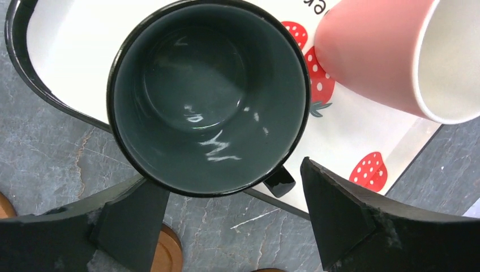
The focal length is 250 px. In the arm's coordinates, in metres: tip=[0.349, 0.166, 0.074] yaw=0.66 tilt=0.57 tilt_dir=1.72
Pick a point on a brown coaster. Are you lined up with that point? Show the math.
Brown coaster: pixel (168, 256)
Going straight down, the gripper lands at: (213, 127)
Gap right in the picture ≈ -0.051 m
Gap up in the picture ≈ -0.124 m
Picture right, in the arm's axes = (cos(yaw), sin(yaw)) = (cos(0.66), sin(0.66)) = (0.790, 0.613)
Picture up, in the arm's axes = (-sin(yaw), cos(yaw)) = (-0.613, 0.790)
Move = gap right × picture right + gap up × picture up = -0.051 × (0.790, 0.613) + (-0.124) × (-0.613, 0.790) = (0.036, -0.129) m
New position = tip + move = (0.349, 0.166) + (0.036, -0.129) = (0.385, 0.037) m
Distance to move = √(0.036² + (-0.129)²) = 0.134 m
Lined up (within 0.02 m)? 0.134 ≥ 0.02, so no
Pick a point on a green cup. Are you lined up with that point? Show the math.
Green cup: pixel (209, 90)
Going straight down, the gripper lands at: (213, 127)
Gap right in the picture ≈ -0.008 m
Gap up in the picture ≈ 0.038 m
Picture right, in the arm's axes = (cos(yaw), sin(yaw)) = (cos(0.66), sin(0.66)) = (0.790, 0.613)
Picture up, in the arm's axes = (-sin(yaw), cos(yaw)) = (-0.613, 0.790)
Move = gap right × picture right + gap up × picture up = -0.008 × (0.790, 0.613) + 0.038 × (-0.613, 0.790) = (-0.030, 0.025) m
New position = tip + move = (0.349, 0.166) + (-0.030, 0.025) = (0.319, 0.191) m
Distance to move = √((-0.030)² + 0.025²) = 0.039 m
Lined up (within 0.02 m)? 0.039 ≥ 0.02, so no
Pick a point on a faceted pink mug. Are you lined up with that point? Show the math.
Faceted pink mug: pixel (397, 46)
Going straight down, the gripper lands at: (213, 127)
Gap right in the picture ≈ 0.071 m
Gap up in the picture ≈ 0.069 m
Picture right, in the arm's axes = (cos(yaw), sin(yaw)) = (cos(0.66), sin(0.66)) = (0.790, 0.613)
Picture up, in the arm's axes = (-sin(yaw), cos(yaw)) = (-0.613, 0.790)
Move = gap right × picture right + gap up × picture up = 0.071 × (0.790, 0.613) + 0.069 × (-0.613, 0.790) = (0.014, 0.098) m
New position = tip + move = (0.349, 0.166) + (0.014, 0.098) = (0.363, 0.264) m
Distance to move = √(0.014² + 0.098²) = 0.099 m
Lined up (within 0.02 m)? 0.099 ≥ 0.02, so no
